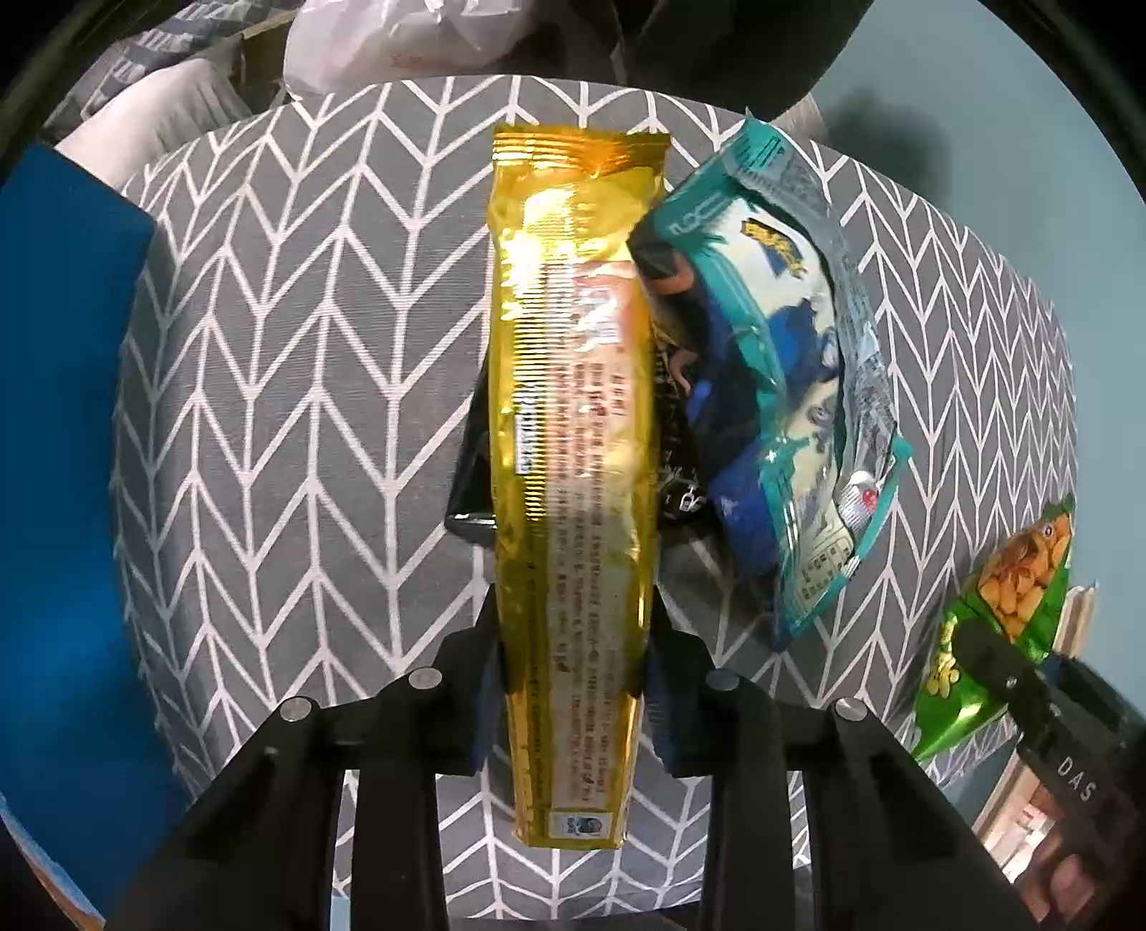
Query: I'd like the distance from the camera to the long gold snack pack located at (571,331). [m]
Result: 0.079 m.
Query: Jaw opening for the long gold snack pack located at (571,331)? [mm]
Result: 32 mm.
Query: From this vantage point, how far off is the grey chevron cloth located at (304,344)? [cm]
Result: 9.6 cm.
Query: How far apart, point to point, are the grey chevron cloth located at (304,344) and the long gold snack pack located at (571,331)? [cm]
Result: 7.2 cm.
